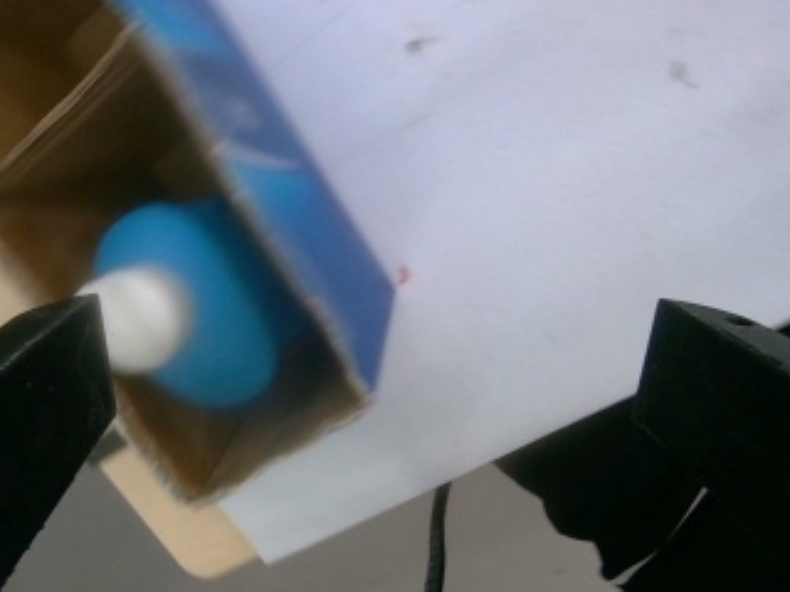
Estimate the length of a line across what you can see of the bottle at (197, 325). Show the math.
Real span ≈ 8.4 cm
Endpoints: (121, 218), (250, 399)
Span in pixels = sqrt((250 - 121)^2 + (399 - 218)^2) = 222 px
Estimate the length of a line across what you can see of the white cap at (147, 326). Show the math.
Real span ≈ 3.2 cm
Endpoints: (124, 270), (163, 363)
Span in pixels = sqrt((163 - 124)^2 + (363 - 270)^2) = 101 px
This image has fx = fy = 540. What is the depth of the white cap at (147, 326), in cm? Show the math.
Depth = focal length * real span / span in pixels = 540 * 3.2 / 101 = 17.1 cm
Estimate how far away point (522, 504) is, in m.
1.154
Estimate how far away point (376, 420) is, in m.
0.376
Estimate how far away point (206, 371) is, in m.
0.191
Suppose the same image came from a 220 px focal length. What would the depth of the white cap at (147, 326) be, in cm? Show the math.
Depth = focal length * real span / span in pixels = 220 * 3.2 / 101 = 7.0 cm
